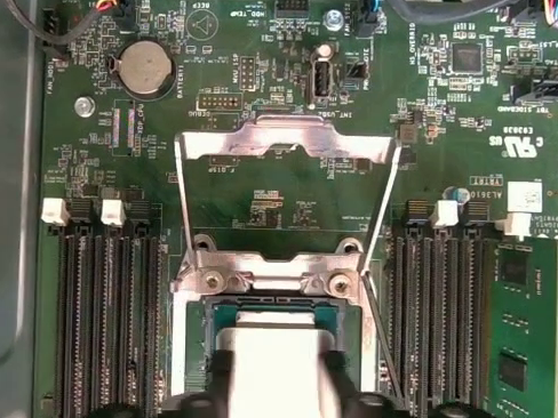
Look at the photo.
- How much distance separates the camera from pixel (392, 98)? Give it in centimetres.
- About 17.4 cm.
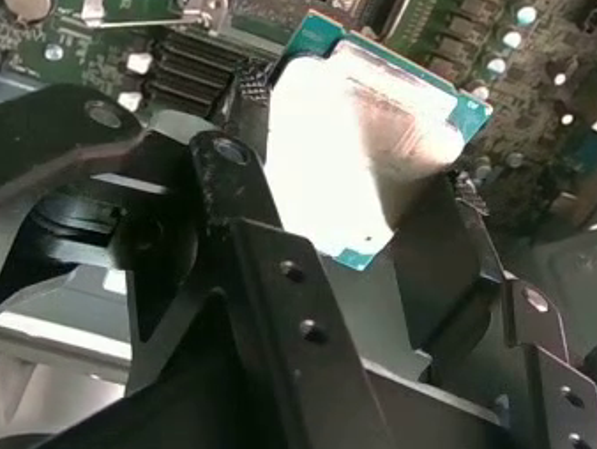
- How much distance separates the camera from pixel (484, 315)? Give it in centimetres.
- About 11.5 cm.
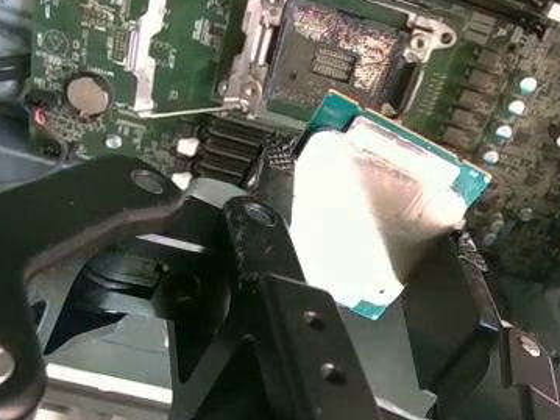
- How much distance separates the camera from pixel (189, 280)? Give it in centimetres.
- About 11.1 cm.
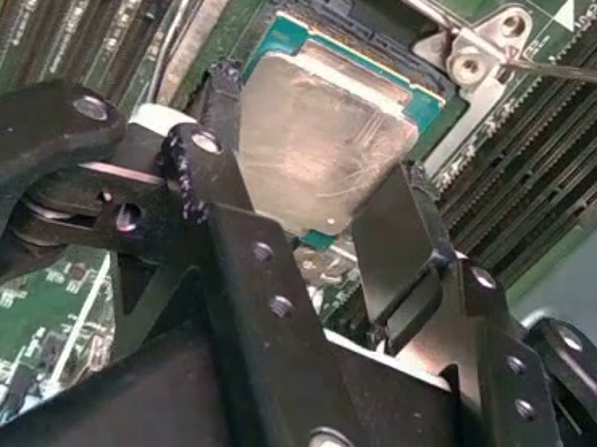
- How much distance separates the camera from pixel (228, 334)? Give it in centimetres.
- About 7.4 cm.
